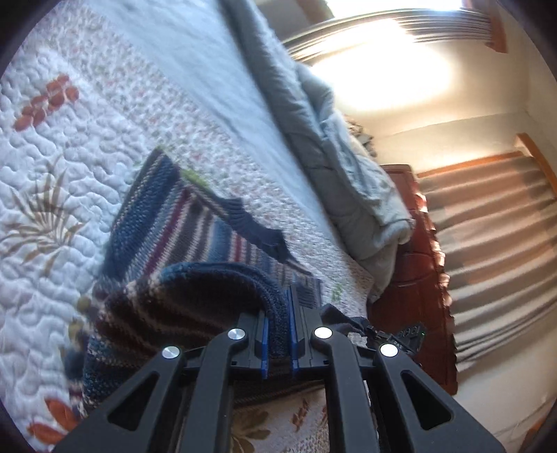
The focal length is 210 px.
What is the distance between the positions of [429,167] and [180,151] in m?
1.894

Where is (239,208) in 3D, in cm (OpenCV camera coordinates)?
(-6.8, -5.0, 36.9)

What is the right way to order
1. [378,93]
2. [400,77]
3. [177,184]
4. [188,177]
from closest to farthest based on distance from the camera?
[177,184] → [188,177] → [400,77] → [378,93]

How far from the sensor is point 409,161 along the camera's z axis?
5.067 feet

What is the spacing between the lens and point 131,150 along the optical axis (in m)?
0.204

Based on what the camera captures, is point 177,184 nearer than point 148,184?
No

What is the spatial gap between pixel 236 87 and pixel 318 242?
1.787ft

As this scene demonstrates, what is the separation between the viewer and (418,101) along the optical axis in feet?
4.458

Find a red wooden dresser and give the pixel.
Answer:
(418, 272)

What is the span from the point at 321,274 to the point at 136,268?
53.2cm

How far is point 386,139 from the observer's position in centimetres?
175.6

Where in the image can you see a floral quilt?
(52, 174)

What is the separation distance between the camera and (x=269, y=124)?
2.079 ft

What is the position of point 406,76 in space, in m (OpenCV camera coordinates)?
(1.060, -1.330, 1.139)

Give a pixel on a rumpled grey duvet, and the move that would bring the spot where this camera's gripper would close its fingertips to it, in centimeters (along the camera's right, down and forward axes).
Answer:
[348, 167], offset (28.6, -31.6, 67.1)

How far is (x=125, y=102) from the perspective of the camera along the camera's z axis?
0.195m

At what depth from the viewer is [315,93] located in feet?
2.692

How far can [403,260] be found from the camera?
119.6 centimetres

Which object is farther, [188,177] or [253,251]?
[253,251]

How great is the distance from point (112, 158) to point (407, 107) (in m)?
2.202
